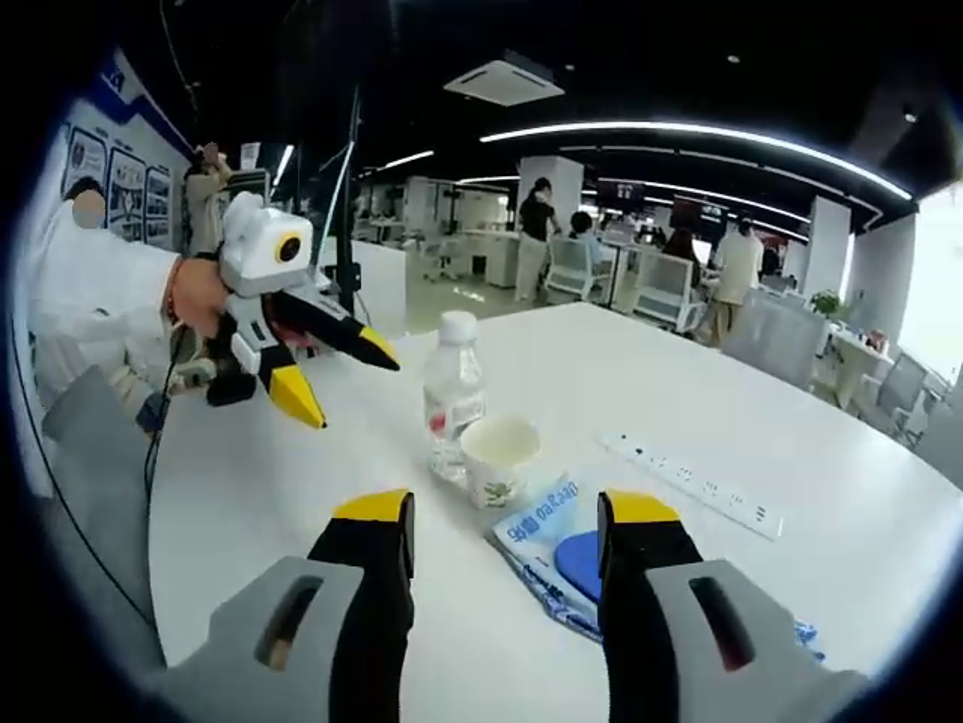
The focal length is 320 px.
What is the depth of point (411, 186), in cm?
476.0
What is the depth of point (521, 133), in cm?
426.5
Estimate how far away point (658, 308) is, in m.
2.25
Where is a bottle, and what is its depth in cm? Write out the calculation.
Location: (453, 369)
Edges: (425, 399), (485, 399)
Size in pixels = 485 - 425 = 60 px
Real size ≈ 5.5 cm
Depth = focal length · real size / size in pixels = 320 · 5.5 / 60 = 29.3 cm
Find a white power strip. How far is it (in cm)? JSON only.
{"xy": [727, 500], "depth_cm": 28.1}
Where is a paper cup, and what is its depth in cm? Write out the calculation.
Location: (500, 445)
Edges: (467, 465), (536, 453)
Size in pixels = √((536 - 467)² + (465 - 453)²) = 70 px
Real size ≈ 5.8 cm
Depth = focal length · real size / size in pixels = 320 · 5.8 / 70 = 26.5 cm
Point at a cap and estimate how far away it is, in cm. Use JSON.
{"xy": [459, 324], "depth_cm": 26.6}
